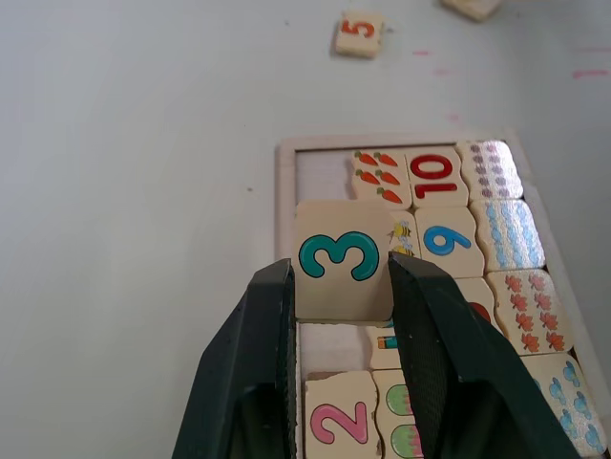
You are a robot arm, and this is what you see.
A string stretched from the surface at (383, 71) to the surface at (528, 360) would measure 17.4 centimeters.
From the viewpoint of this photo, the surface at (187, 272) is 17.5 centimeters away.
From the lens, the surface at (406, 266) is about 8.8 centimeters away.
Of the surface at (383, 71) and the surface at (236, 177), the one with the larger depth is the surface at (383, 71).
